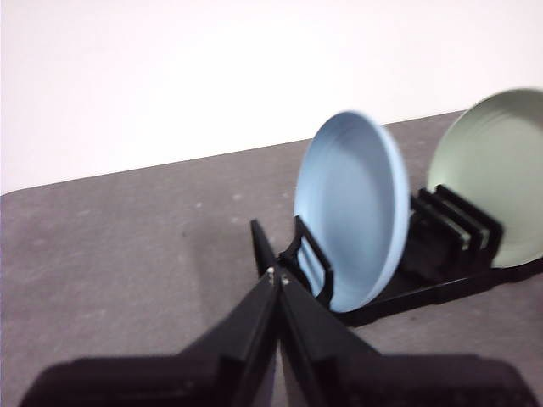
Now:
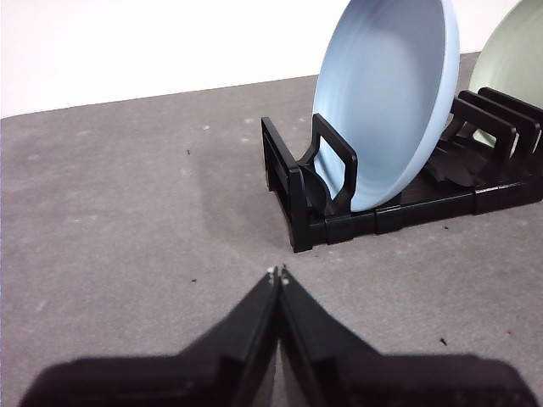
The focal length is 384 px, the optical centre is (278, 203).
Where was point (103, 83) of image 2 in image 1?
[100, 157]
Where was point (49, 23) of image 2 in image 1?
[49, 107]
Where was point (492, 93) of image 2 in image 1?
[447, 192]
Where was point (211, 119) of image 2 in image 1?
[203, 195]
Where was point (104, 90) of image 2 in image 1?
[101, 163]
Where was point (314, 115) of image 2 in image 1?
[297, 214]
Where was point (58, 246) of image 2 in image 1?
[73, 345]
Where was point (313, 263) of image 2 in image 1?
hidden
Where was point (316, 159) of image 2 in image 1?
[299, 254]
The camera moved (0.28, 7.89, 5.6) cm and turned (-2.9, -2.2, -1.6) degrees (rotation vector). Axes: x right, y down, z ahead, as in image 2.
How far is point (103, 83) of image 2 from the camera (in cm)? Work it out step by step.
Match in image 1: (100, 157)
Lens distortion: small
Corrected for the turn = (100, 157) rotated by (2.9, 2.2, 1.6) degrees = (118, 133)
Disparity in y = 133 - 83 = 50 px
Pixels from centre = 133 - 203 = -70 px
Depth = (focal length * move down - pixels from centre * move ahead) / disparity = (384 * 7.89 - (-70) * 5.6) / 50 = (3029.76 - (-392)) / 50 = 3421.76 / 50 = 68.4 cm
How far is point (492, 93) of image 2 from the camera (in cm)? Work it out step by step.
Match in image 1: (447, 192)
Lens distortion: small
Corrected for the turn = (447, 192) rotated by (2.9, 2.2, 1.6) degrees = (466, 177)
Disparity in y = 177 - 93 = 84 px
Pixels from centre = 177 - 203 = -26 px
Depth = (focal length * move down - pixels from centre * move ahead) / disparity = (384 * 7.89 - (-26) * 5.6) / 84 = (3029.76 - (-145.6)) / 84 = 3175.36 / 84 = 37.8 cm
